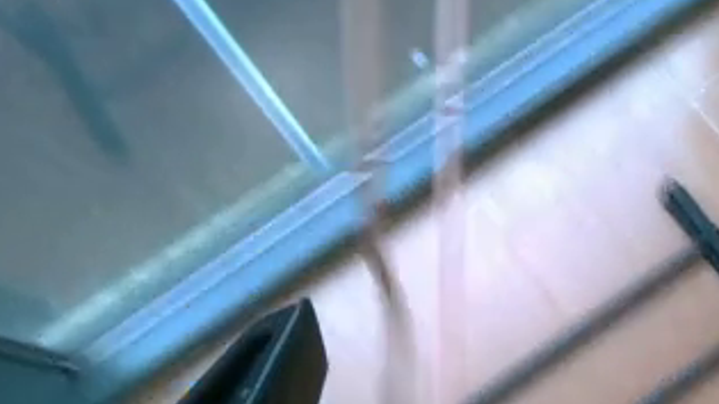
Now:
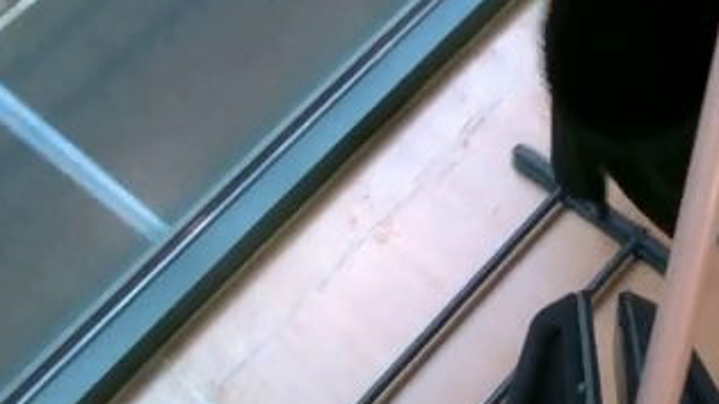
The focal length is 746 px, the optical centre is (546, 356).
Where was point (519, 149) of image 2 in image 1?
[667, 181]
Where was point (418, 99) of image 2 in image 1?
[578, 100]
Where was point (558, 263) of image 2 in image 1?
[683, 319]
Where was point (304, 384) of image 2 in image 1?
[403, 377]
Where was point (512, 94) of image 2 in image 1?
[673, 118]
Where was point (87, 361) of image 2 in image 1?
[200, 304]
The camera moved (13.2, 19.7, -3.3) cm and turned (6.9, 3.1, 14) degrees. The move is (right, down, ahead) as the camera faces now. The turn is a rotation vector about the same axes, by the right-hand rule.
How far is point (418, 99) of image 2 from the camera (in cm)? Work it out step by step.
Match in image 1: (578, 100)
Lens distortion: small
With the camera's turn undone = (578, 100) rotated by (-6.9, -3.1, -14) degrees = (487, 201)
Shift in y = 201 - 99 = 102 px
Pixels from centre = 201 - 356 = -155 px
Depth = (focal length * move down - pixels from centre * move ahead) / shift = (746 * 19.7 - (-155) * (-3.3)) / 102 = (14696.2 - 511.5) / 102 = 14184.7 / 102 = 139.1 cm
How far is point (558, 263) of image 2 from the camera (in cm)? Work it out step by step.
Match in image 1: (683, 319)
Lens distortion: small
With the camera's turn undone = (683, 319) rotated by (-6.9, -3.1, -14) degrees = (640, 381)
Shift in y = 381 - 263 = 118 px
Pixels from centre = 381 - 356 = 25 px
Depth = (focal length * move down - pixels from centre * move ahead) / shift = (746 * 19.7 - 25 * (-3.3)) / 118 = (14696.2 - (-82.5)) / 118 = 14778.7 / 118 = 125.2 cm
